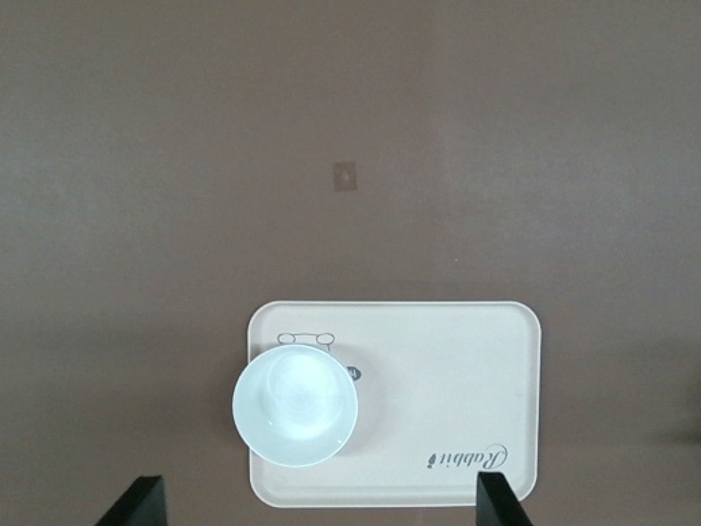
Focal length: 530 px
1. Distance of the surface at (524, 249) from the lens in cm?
The distance from the camera to the surface at (524, 249) is 55.0 cm.
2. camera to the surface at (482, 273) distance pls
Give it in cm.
In camera coordinates, the surface at (482, 273) has a depth of 55.0 cm.
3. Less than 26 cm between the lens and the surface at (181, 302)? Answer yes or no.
no
